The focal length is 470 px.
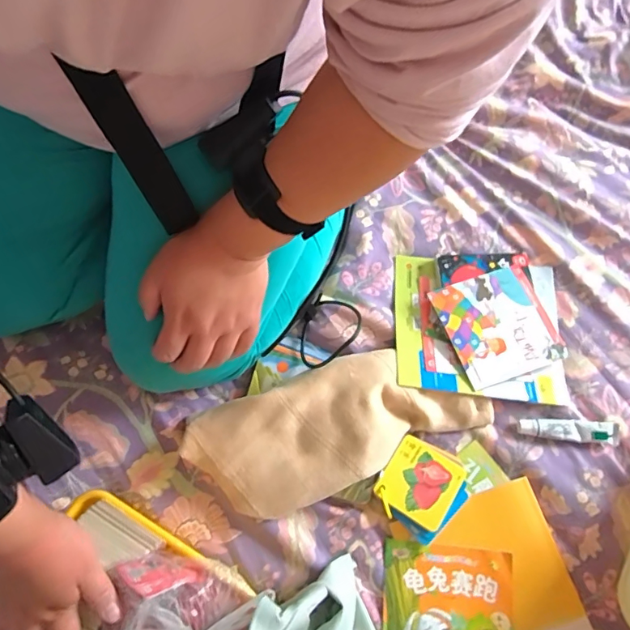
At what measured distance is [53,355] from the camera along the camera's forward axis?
23.19 inches

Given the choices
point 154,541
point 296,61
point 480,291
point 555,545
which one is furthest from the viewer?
point 480,291

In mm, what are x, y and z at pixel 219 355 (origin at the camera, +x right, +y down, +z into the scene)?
(-92, 39, 450)

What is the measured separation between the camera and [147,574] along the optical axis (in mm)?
445

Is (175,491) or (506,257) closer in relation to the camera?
(175,491)

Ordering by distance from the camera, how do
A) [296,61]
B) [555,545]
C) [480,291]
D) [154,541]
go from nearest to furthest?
[296,61] → [154,541] → [555,545] → [480,291]

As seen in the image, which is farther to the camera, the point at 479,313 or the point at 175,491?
the point at 479,313

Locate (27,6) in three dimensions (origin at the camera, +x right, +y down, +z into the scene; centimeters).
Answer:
(-12.2, -13.1, 20.1)

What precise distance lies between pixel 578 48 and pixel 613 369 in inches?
20.52

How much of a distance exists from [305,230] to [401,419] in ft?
0.895

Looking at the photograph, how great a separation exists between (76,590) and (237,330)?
0.261 metres

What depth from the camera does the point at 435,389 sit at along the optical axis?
1.842 feet

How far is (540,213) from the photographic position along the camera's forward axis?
0.661 metres

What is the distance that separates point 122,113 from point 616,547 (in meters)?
0.640

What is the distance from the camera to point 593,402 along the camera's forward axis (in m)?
0.576

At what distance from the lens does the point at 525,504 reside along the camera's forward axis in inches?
21.22

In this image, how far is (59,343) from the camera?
60.2 cm

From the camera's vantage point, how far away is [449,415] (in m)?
0.563

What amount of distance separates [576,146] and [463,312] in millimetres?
332

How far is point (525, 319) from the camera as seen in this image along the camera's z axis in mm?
595

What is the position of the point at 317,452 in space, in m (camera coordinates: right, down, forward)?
(0.002, 0.154, 0.531)

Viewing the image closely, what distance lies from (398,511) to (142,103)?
470 mm

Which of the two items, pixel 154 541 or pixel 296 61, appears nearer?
pixel 296 61
